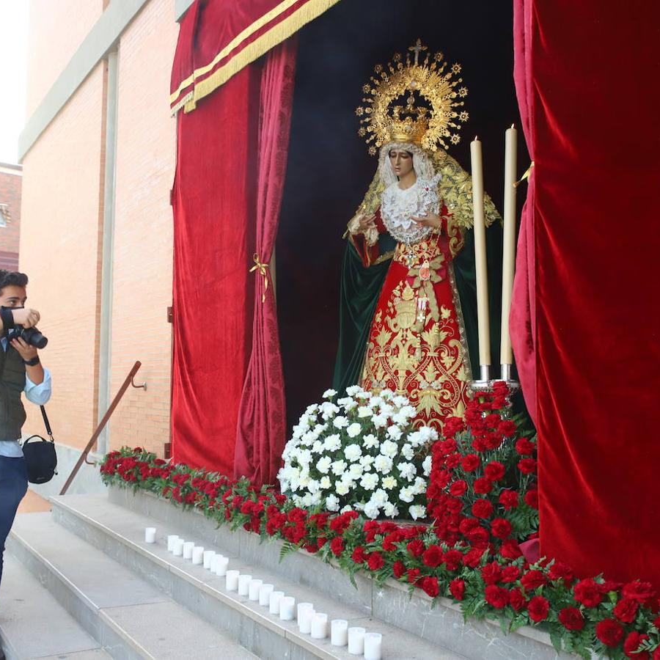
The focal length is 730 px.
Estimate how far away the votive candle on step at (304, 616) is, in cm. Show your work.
Edge pixels: (305, 602), (305, 634)
Real span ~ 12.0 cm
Apparent span = 634 - 602 = 32 px
Distance = focal length * real span / apparent span = 730 * 12.0 / 32 = 273.8 cm
